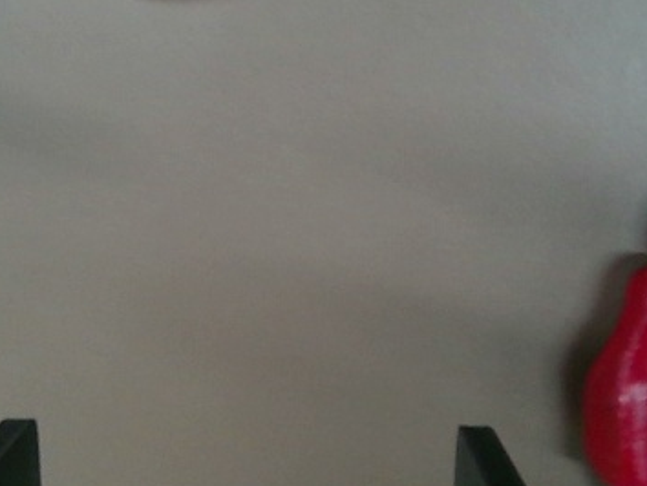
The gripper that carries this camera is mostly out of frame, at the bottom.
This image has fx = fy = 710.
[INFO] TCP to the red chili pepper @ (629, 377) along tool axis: 222 millimeters
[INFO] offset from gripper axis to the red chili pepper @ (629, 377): 196 millimeters to the right, 57 millimeters down
